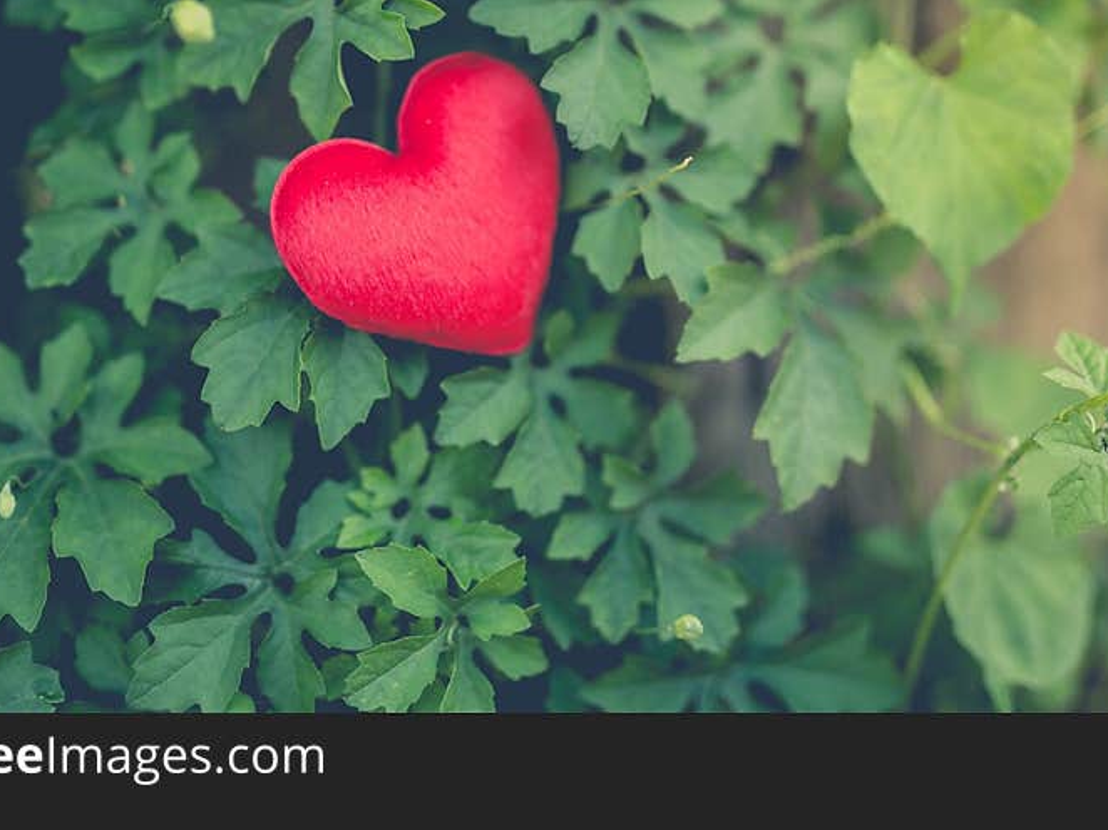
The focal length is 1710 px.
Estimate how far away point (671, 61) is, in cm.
28.5
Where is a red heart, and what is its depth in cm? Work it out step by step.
Position in the image: (430, 213)
Endpoints: (327, 313), (541, 109)
Size in pixels = √((541 − 327)² + (313 − 109)²) = 296 px
Physical size ≈ 4.6 cm
Depth = focal length × physical size / size in pixels = 1710 × 4.6 / 296 = 26.6 cm
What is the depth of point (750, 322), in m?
0.286
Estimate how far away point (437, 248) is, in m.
0.260
